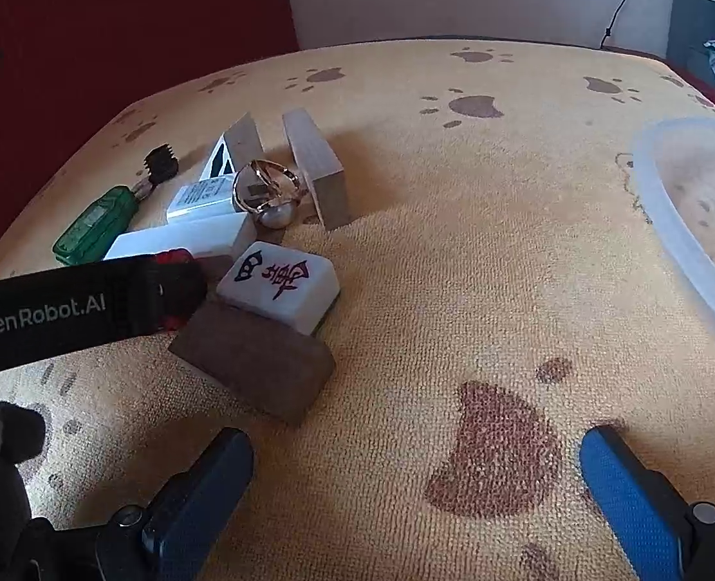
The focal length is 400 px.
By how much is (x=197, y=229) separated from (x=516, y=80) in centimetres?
27.6

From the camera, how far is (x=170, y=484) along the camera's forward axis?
8.0cm

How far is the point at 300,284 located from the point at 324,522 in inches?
3.10

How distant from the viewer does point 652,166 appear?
0.434 feet

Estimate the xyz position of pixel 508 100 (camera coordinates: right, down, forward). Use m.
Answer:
(0.107, -0.144, 0.256)

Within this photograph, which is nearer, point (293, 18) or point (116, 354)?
point (116, 354)

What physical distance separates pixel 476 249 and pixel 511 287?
0.97 inches

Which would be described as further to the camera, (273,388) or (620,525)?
(273,388)

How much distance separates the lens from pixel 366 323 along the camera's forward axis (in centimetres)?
14.5

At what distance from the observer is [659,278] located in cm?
13.2

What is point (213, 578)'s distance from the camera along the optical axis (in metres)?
0.093

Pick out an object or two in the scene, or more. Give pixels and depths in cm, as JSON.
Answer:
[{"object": "brown block", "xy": [255, 355], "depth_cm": 12.8}]

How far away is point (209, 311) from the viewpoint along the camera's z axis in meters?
0.144

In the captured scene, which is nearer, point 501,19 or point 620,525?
point 620,525

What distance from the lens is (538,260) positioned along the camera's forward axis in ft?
0.491

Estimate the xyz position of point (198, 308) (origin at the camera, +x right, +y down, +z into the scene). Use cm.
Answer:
(-6.3, 0.6, 14.7)

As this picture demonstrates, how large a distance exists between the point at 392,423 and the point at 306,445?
2.9 centimetres

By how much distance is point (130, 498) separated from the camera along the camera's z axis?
114 millimetres
